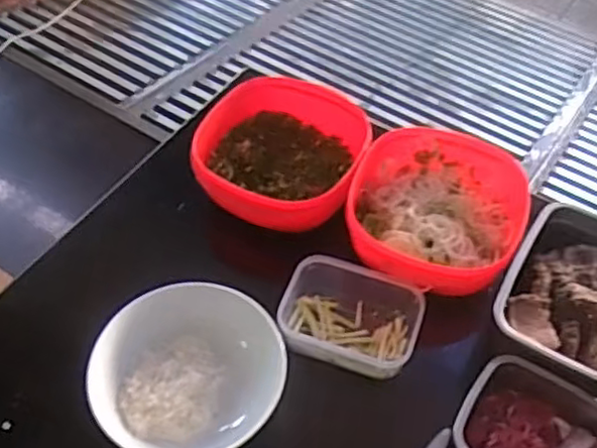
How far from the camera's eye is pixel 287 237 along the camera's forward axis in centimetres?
91.4

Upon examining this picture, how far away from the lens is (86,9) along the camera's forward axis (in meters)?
2.475

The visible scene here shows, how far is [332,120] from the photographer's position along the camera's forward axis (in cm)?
97.8

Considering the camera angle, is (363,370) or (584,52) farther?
(584,52)

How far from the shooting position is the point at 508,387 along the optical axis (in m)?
0.746

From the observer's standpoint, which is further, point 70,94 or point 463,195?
point 70,94

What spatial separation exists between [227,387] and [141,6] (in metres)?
2.109

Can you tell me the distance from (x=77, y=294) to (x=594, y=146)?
1758 mm

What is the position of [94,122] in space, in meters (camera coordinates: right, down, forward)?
(-0.607, -0.301, 2.031)

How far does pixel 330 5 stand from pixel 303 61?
16.69 inches

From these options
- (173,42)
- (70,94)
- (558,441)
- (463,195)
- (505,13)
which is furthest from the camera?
(505,13)

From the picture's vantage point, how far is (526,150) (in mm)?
2035

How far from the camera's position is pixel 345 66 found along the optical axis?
2352 millimetres

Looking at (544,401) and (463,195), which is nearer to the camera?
(544,401)

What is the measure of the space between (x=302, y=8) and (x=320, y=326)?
2.014 metres

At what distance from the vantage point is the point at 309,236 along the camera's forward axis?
0.901 meters

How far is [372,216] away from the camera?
2.794 feet

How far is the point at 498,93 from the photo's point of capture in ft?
7.477

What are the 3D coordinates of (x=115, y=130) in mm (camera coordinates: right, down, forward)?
(-539, -275, 2012)

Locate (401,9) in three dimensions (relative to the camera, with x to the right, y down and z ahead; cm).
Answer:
(39.7, -82.4, 262.0)

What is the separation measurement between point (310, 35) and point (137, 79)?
0.664m

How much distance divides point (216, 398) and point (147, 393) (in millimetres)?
71

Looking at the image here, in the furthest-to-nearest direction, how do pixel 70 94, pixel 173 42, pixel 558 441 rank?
pixel 173 42 > pixel 70 94 > pixel 558 441
